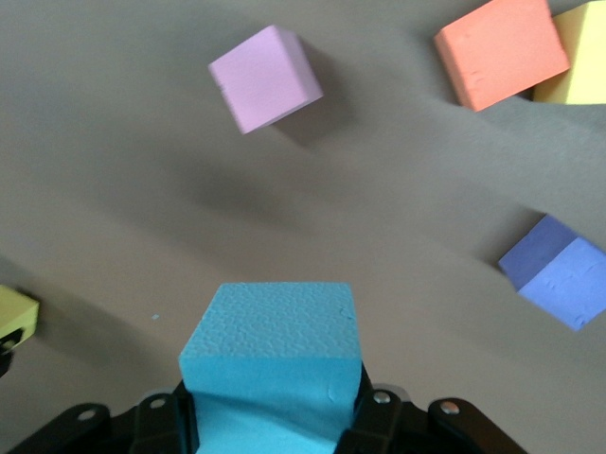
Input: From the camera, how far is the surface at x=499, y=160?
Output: About 318 millimetres.
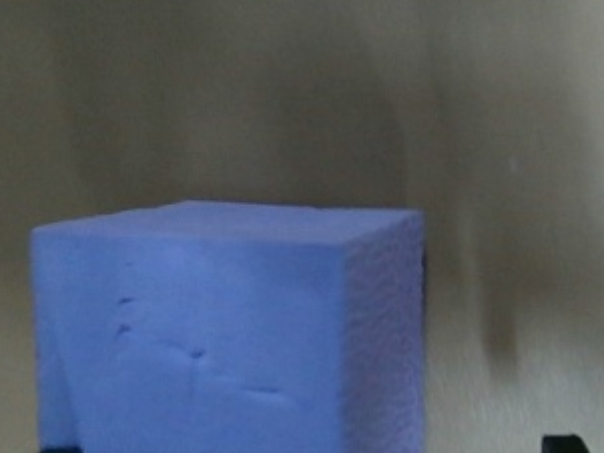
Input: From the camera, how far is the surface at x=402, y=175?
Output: About 189 millimetres.
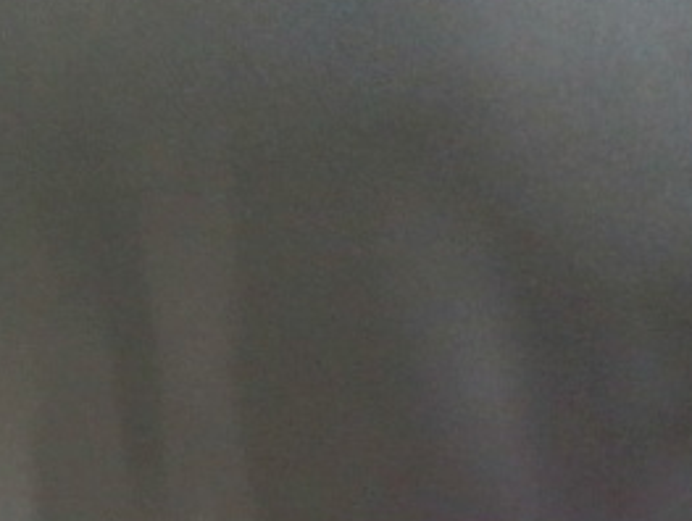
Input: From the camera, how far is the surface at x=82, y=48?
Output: About 199 millimetres.
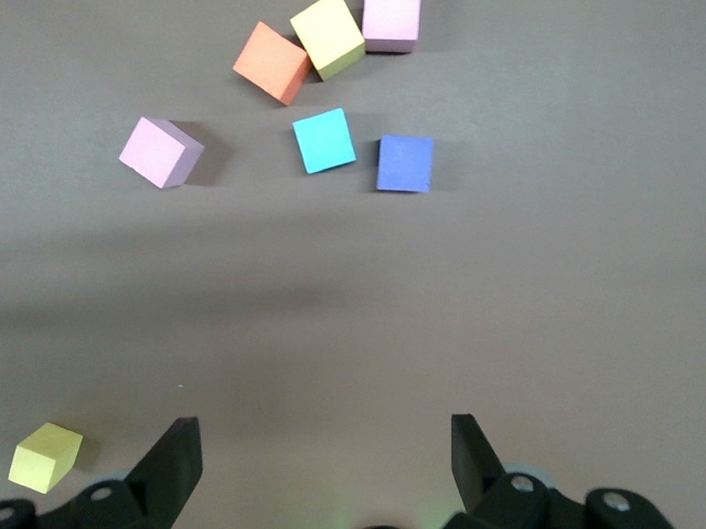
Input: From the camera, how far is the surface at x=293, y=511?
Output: About 684 millimetres.
